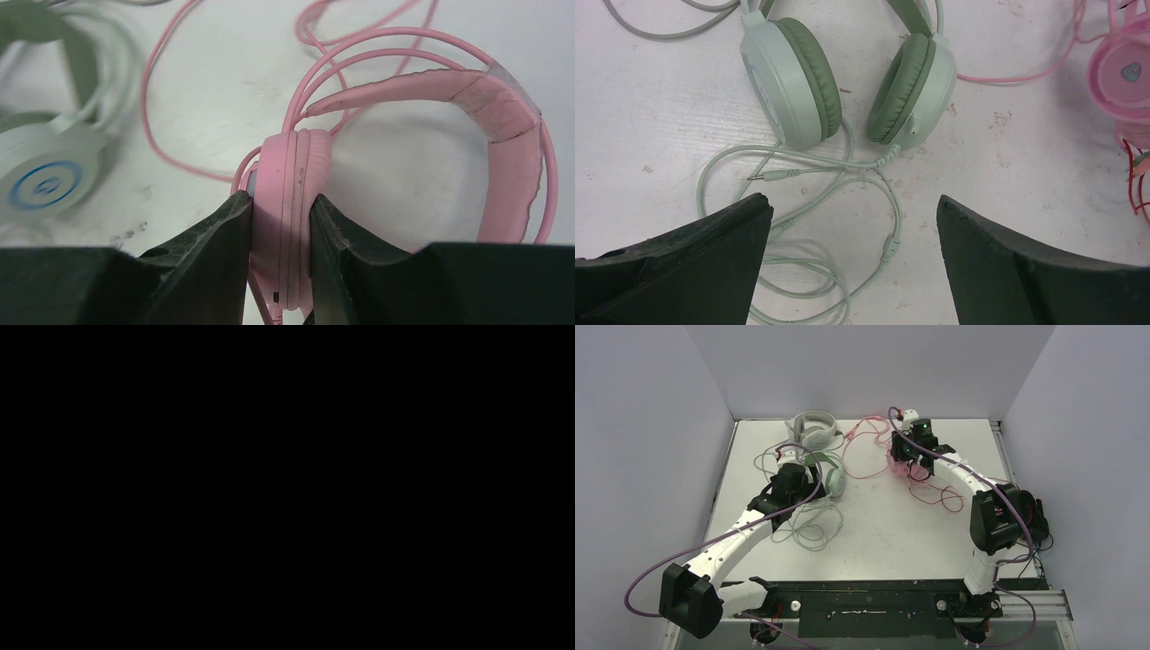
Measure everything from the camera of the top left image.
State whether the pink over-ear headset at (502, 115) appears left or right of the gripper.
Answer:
right
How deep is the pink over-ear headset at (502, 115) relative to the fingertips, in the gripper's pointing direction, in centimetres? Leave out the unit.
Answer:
3.3
